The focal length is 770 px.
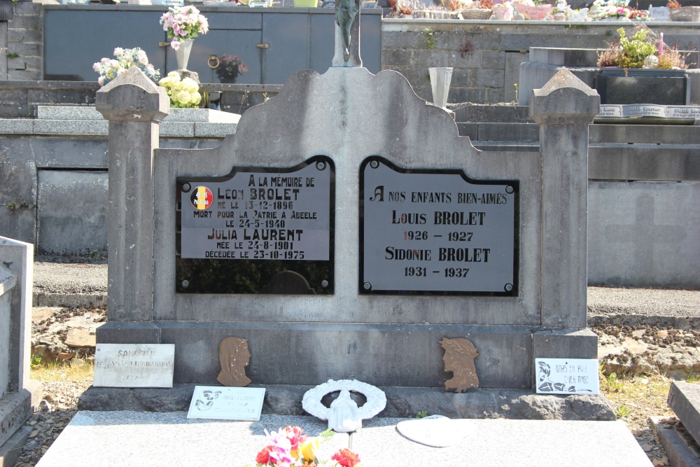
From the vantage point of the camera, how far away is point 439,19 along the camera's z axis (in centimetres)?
1529

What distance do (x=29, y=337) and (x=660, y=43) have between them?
1038cm

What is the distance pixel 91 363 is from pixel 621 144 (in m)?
6.30

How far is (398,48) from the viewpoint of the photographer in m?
15.3

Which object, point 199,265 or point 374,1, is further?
point 374,1

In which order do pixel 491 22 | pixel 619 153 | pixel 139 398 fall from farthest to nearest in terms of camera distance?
pixel 491 22, pixel 619 153, pixel 139 398

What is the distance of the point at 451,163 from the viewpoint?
16.8 ft

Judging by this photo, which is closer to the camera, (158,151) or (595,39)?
(158,151)

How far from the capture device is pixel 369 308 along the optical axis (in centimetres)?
514

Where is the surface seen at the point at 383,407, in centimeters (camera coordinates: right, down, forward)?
(21, 108, 477)

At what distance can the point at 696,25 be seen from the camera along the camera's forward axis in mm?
15250

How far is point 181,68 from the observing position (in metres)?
11.5

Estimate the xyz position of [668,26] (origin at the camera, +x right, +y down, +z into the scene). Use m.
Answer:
(6.35, -4.13, 15.27)

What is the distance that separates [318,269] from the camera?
202 inches

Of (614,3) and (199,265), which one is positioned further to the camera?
(614,3)

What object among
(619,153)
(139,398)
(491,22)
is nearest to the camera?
(139,398)

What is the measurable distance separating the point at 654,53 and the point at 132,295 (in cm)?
917

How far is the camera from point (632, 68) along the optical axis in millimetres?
10797

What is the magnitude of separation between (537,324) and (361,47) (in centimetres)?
1020

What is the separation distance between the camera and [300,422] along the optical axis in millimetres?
4676

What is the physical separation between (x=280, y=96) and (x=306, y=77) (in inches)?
8.6

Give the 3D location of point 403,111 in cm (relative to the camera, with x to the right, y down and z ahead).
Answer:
(36, -81, 512)

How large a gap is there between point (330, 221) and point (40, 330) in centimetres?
321
